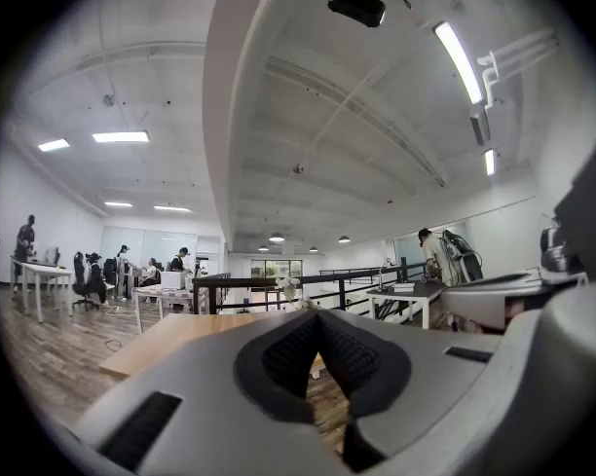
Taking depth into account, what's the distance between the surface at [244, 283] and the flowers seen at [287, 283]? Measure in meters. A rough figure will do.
0.5 meters
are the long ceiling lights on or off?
They're on.
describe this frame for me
A fisheye view past a grey gripper with black pads shows a white-walled workspace with several people at tables, a dark railing and ceiling lights.
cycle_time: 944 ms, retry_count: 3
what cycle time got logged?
944 ms
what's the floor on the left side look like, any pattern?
It has a wood-plank pattern in mixed brown and grey tones.
